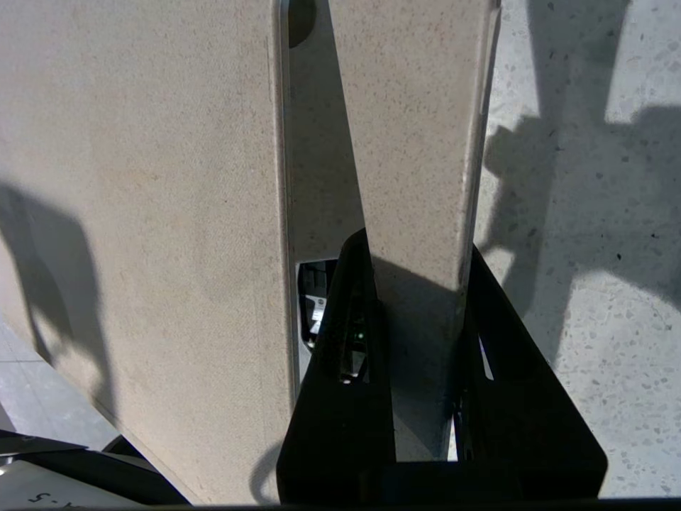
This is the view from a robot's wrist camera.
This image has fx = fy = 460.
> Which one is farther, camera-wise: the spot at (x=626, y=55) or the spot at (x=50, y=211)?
The spot at (x=50, y=211) is further away.
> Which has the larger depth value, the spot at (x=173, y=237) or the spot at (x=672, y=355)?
I think the spot at (x=672, y=355).
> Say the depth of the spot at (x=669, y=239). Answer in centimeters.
17.6cm.
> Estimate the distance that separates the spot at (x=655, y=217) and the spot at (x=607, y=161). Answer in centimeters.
The distance is about 3.0cm.
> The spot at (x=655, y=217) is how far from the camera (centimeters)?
Somewhere near 17.7cm.
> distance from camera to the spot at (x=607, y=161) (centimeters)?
Roughly 17.8cm from the viewpoint.
